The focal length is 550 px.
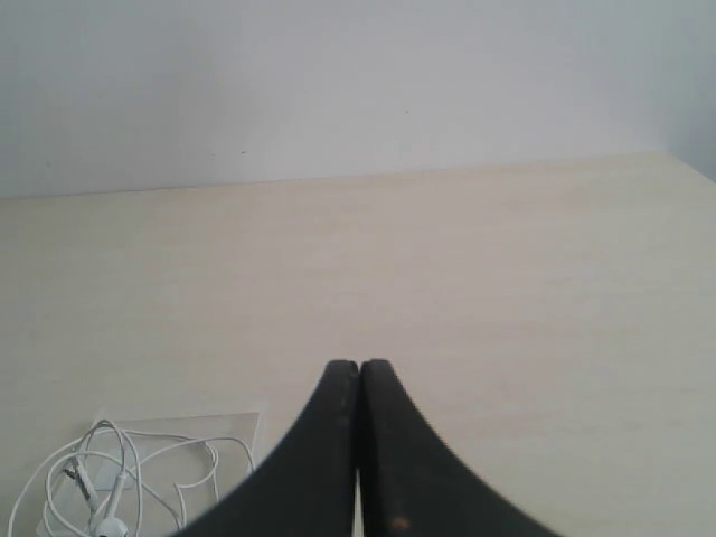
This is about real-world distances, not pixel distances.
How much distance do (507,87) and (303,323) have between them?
39.3 cm

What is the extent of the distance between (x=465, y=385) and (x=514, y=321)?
82 mm

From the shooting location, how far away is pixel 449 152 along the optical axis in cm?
69.8

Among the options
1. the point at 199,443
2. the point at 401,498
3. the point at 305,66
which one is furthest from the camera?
the point at 305,66

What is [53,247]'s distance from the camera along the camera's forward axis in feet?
1.946

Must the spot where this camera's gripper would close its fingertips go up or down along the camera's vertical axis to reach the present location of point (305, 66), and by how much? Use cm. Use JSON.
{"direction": "up", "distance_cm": 24.0}

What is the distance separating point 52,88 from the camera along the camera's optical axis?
0.653 m

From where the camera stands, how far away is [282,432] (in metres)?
0.351

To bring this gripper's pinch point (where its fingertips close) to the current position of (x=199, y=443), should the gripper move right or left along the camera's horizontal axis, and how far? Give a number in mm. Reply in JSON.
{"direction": "left", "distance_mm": 98}

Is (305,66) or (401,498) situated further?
(305,66)

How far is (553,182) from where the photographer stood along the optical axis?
64.7 cm

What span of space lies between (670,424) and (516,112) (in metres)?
0.430

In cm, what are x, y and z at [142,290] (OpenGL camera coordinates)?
(-19.7, -3.9, -51.0)

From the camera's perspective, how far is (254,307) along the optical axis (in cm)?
47.4

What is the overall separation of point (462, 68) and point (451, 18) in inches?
2.26

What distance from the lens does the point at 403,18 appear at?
23.98 inches

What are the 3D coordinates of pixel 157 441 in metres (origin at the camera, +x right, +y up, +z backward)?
(-0.126, -0.123, -0.352)

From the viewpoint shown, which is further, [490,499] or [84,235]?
[84,235]

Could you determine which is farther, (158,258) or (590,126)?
(590,126)

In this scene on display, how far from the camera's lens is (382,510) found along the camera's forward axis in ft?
0.221

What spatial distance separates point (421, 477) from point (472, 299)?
398 millimetres

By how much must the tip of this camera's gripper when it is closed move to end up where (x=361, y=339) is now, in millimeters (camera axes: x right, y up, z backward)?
(5, -39, -305)

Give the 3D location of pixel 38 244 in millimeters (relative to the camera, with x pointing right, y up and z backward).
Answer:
(-344, 3, -603)

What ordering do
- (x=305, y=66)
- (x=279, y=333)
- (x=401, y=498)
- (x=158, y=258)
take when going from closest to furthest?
(x=401, y=498), (x=279, y=333), (x=158, y=258), (x=305, y=66)

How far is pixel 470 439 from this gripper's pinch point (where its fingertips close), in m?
0.243

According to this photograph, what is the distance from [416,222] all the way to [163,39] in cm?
34.6

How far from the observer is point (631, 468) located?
12.35 inches
